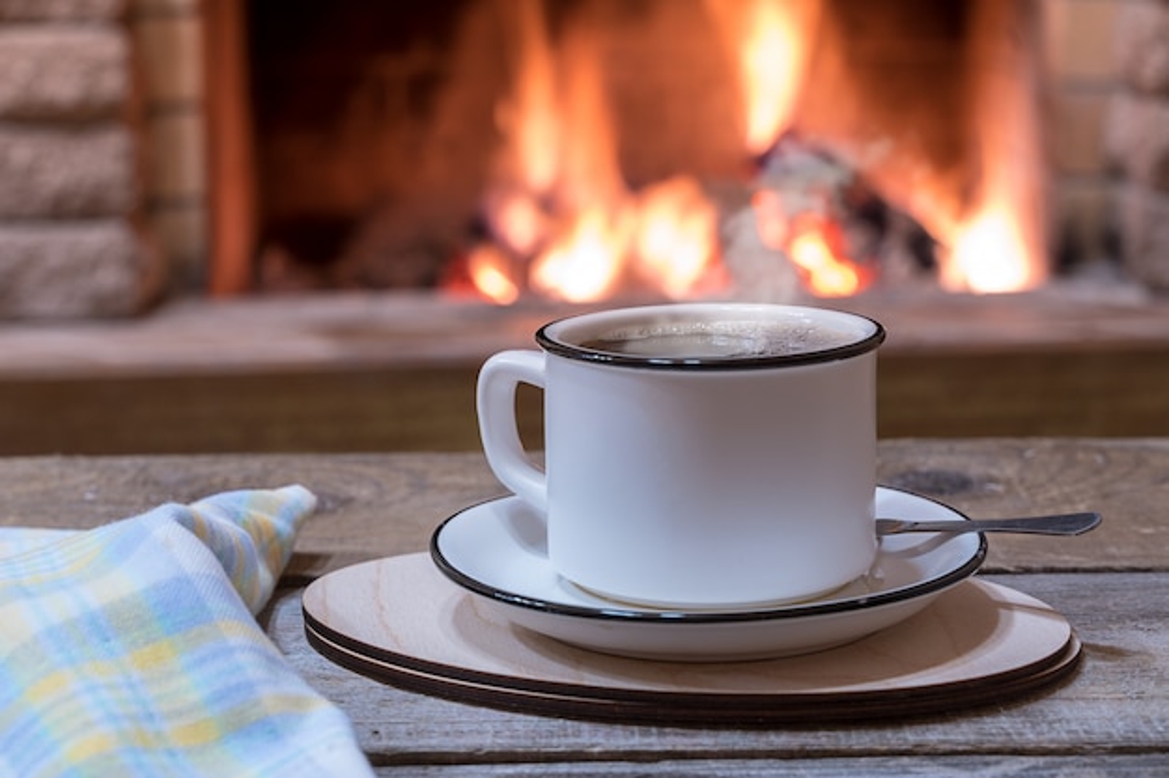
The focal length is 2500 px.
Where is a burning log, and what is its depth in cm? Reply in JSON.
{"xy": [818, 230], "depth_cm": 196.8}
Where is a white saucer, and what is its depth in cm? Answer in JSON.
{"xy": [710, 637], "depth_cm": 63.7}
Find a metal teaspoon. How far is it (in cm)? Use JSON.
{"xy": [998, 525], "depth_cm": 70.3}
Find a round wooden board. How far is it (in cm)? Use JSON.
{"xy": [589, 683], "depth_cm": 64.1}
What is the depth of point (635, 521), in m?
0.66
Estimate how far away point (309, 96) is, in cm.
206.7
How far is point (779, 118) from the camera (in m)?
2.08
